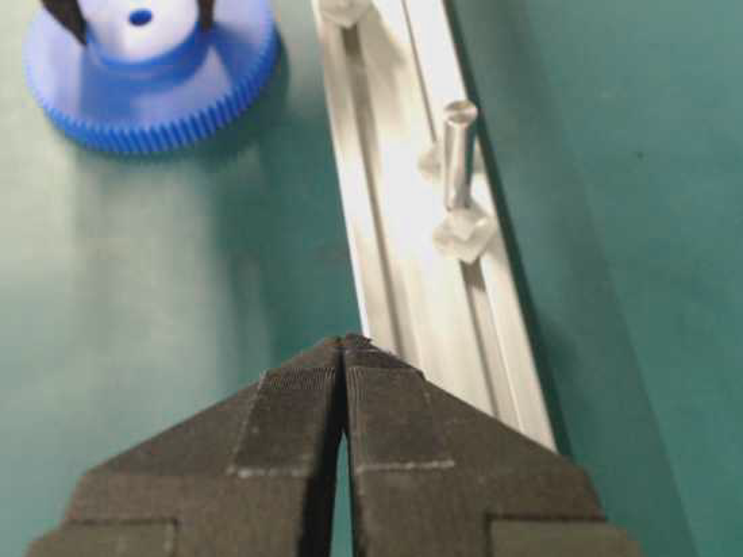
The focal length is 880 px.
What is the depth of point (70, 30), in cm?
40.8
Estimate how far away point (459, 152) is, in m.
0.315
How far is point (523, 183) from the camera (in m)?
0.383
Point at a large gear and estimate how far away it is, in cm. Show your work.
Pixel: (151, 96)
Edges: (26, 77), (269, 77)
Size in the image = 269 − 26 = 243 px
Actual size ≈ 11.6 cm
Depth = focal length × actual size / size in the image = 880 × 11.6 / 243 = 42.0 cm
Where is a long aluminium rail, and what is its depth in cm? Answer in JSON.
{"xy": [381, 257], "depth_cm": 35.7}
